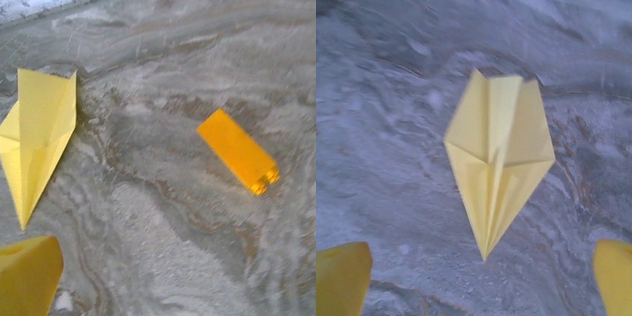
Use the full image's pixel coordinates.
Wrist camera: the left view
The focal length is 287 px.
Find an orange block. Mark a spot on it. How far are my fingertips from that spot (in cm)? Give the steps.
Where the fingertips would meet: pixel (203, 249), depth ≈ 9.3 cm
Orange block: pixel (239, 151), depth ≈ 25.2 cm
Forward = object depth − fingertip depth = 25.2 − 9.3 = 15.9 cm
Right of the fingertips ≈ 3.4 cm
Down from the fingertips ≈ -2.6 cm
Straight-line distance = √(forward² + right² + down²) = √(15.9² + 3.4² + (-2.6)²) = 16.5 cm
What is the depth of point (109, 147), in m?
0.341
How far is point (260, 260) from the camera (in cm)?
24.4
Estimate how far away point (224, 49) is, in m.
0.339
